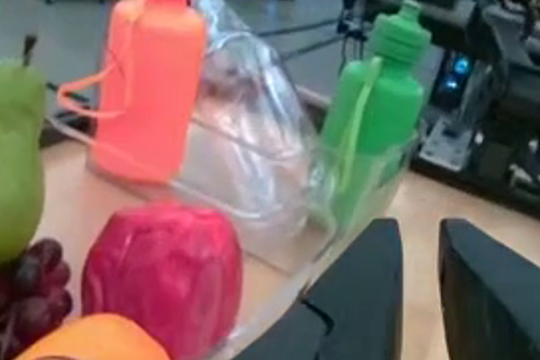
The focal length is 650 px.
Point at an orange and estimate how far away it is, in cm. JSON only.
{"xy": [104, 341], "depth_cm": 24.0}
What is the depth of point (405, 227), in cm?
60.8
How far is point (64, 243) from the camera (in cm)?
41.9
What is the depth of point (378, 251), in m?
0.091
